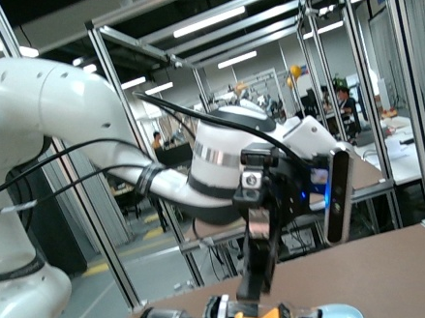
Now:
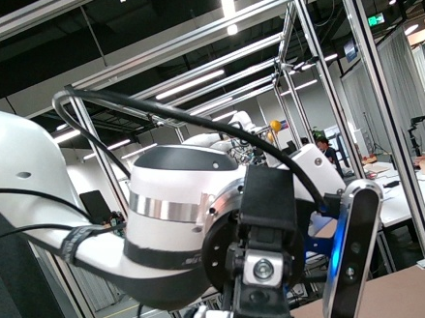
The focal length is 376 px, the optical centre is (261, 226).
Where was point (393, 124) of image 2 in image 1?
[412, 80]
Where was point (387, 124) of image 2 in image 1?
[407, 80]
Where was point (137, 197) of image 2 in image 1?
moved
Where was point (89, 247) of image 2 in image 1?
moved
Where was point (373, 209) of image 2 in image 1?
moved
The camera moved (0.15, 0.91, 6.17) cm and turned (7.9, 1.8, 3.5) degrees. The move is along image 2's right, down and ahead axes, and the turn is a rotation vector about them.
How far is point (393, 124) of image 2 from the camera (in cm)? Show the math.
In image 1: (412, 80)
Lens distortion: small
Without the rotation = (412, 80) rotated by (-7.9, -1.8, -3.5) degrees = (385, 130)
Disparity in x = 385 − 393 = -8 px, too small to triangulate
Estimated depth ≈ 114.2 cm
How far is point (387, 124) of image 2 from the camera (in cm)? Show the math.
In image 1: (407, 80)
Lens distortion: small
Without the rotation = (407, 80) rotated by (-7.9, -1.8, -3.5) degrees = (380, 131)
Disparity in x = 380 − 387 = -7 px, too small to triangulate
Estimated depth ≈ 114.8 cm
